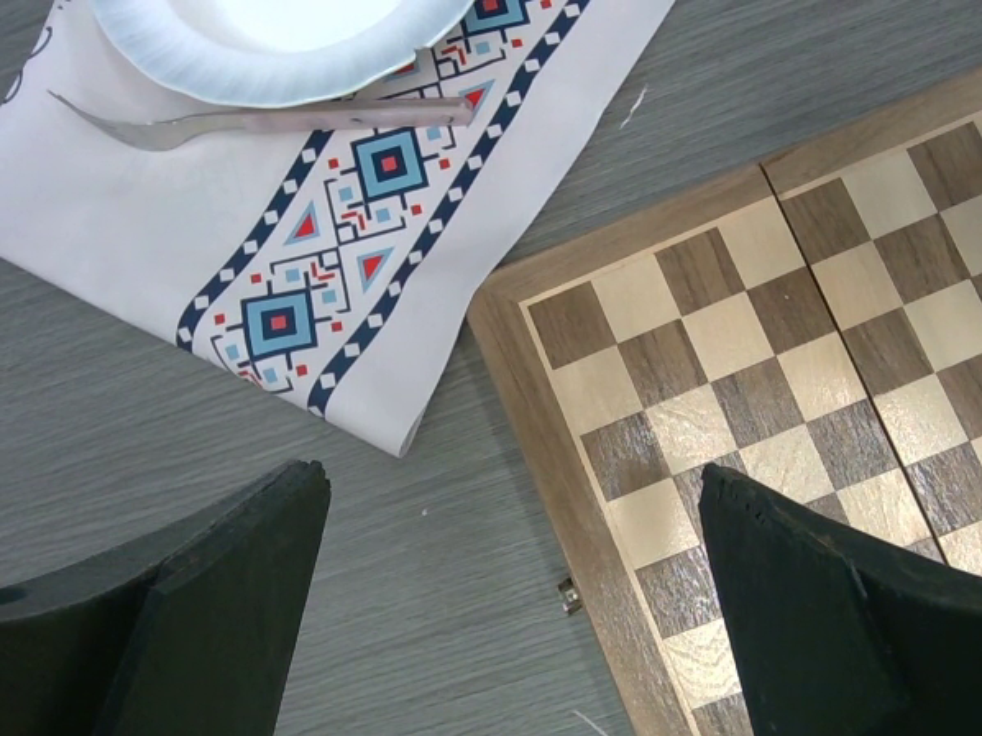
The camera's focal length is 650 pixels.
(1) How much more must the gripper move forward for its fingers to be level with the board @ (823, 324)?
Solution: 113 mm
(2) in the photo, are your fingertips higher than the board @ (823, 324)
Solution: no
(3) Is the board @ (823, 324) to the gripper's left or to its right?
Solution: right
